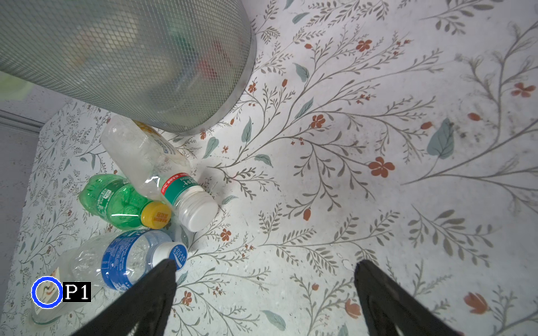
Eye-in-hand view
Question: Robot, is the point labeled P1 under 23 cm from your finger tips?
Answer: no

